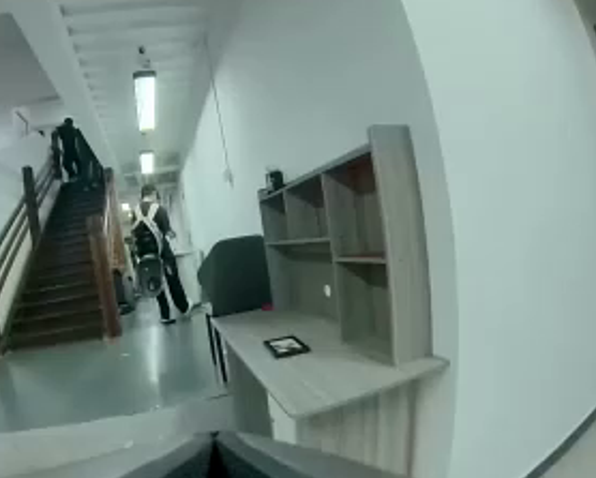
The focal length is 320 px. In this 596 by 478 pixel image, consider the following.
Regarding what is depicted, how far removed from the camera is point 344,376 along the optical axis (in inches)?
31.13

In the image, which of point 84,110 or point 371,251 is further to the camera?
point 84,110

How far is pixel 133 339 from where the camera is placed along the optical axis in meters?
2.788

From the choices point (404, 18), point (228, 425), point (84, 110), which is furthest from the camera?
point (84, 110)

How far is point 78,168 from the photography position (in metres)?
4.214

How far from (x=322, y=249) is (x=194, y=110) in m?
2.890

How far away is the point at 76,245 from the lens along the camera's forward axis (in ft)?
12.181

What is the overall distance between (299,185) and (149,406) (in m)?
1.349

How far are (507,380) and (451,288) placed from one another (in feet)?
1.263

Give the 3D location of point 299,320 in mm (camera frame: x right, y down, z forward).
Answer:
(11, 341, 1353)

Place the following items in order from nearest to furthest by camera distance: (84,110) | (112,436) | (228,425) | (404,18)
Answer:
1. (404,18)
2. (112,436)
3. (228,425)
4. (84,110)

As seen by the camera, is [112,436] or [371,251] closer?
[371,251]

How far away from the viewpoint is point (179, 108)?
376.4 cm

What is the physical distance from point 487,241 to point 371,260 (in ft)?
1.014

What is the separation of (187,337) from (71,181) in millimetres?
3413

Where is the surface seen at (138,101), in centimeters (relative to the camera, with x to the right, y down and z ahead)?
(-145.3, -135.5, 275.1)

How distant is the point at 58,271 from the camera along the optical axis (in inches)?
135.70

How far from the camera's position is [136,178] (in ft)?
14.332

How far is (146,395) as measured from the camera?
5.198 ft

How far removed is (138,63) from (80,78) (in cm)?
56.3

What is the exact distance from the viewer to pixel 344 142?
1.123 metres

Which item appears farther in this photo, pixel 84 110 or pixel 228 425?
pixel 84 110

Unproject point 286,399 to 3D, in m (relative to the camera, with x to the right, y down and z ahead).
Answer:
(-0.016, 0.361, 0.686)
